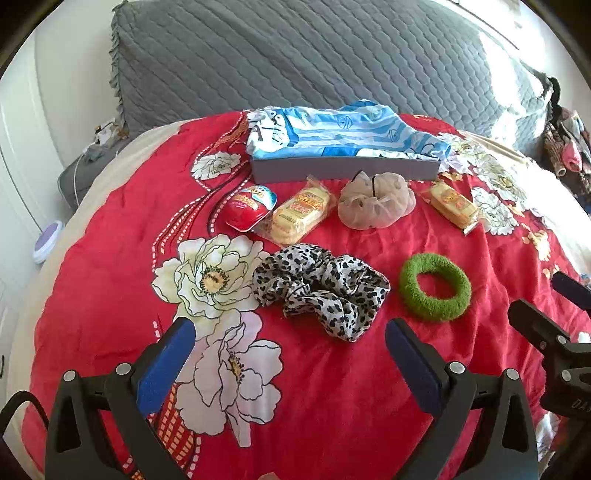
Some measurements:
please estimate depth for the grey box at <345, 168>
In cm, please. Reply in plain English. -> The distance from the camera to the grey box at <345, 168> comes out to 30.1 centimetres.
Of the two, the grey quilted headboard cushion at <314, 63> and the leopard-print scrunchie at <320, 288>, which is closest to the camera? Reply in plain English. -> In the depth comparison of the grey quilted headboard cushion at <314, 63> and the leopard-print scrunchie at <320, 288>, the closer one is the leopard-print scrunchie.
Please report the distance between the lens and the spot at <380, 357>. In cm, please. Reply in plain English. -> Along the camera's viewing axis, the spot at <380, 357> is 15.2 centimetres out.
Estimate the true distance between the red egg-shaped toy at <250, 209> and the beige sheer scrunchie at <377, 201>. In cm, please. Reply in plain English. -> The red egg-shaped toy at <250, 209> and the beige sheer scrunchie at <377, 201> are 13.4 centimetres apart.
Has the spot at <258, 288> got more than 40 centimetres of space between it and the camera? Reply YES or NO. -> NO
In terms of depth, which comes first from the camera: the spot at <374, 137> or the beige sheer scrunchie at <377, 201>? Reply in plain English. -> Between the beige sheer scrunchie at <377, 201> and the spot at <374, 137>, the nearer to the camera turns out to be the beige sheer scrunchie at <377, 201>.
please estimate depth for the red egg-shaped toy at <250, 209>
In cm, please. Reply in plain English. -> From the lens, the red egg-shaped toy at <250, 209> is about 23.4 centimetres away.
